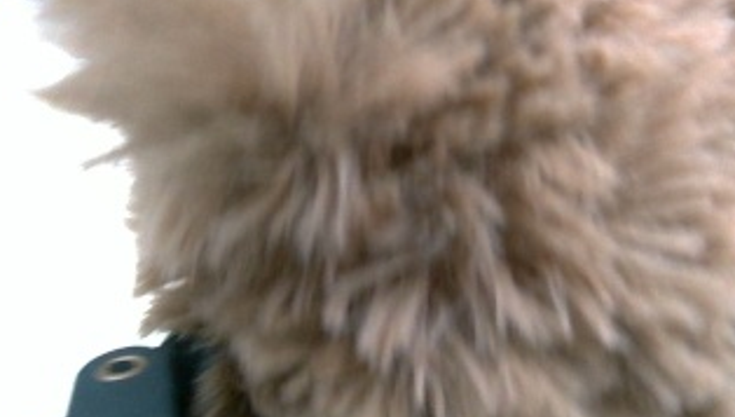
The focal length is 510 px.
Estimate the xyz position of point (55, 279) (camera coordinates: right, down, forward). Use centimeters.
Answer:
(-10.6, 2.4, 17.5)

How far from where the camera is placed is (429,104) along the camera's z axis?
6.1cm

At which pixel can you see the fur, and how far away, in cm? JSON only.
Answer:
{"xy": [452, 242], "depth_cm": 6.2}

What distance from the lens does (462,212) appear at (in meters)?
0.062

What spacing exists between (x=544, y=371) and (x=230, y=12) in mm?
58

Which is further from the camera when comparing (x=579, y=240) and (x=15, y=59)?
(x=15, y=59)

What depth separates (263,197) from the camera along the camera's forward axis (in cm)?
6.5

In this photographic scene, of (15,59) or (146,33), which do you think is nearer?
(146,33)

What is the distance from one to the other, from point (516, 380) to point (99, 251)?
6.64 inches

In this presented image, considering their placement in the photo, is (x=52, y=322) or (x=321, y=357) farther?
(x=52, y=322)

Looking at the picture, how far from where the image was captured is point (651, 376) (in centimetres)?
6.1

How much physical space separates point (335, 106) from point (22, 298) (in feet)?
0.519

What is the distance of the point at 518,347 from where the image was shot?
0.201ft

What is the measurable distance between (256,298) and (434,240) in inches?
0.96

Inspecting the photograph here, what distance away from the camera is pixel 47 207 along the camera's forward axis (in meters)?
0.201

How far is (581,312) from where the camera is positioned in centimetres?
6.1

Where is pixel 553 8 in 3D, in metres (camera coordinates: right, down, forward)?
(0.023, -0.024, 0.062)

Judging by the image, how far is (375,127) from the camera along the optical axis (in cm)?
6.2
